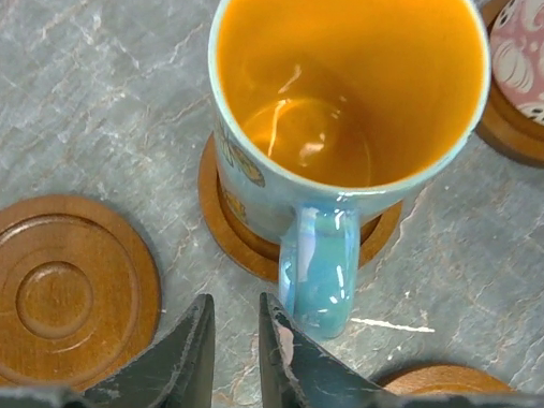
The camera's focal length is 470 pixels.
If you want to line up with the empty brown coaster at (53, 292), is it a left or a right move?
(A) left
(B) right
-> (A) left
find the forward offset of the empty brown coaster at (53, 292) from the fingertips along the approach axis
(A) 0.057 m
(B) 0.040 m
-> (A) 0.057 m
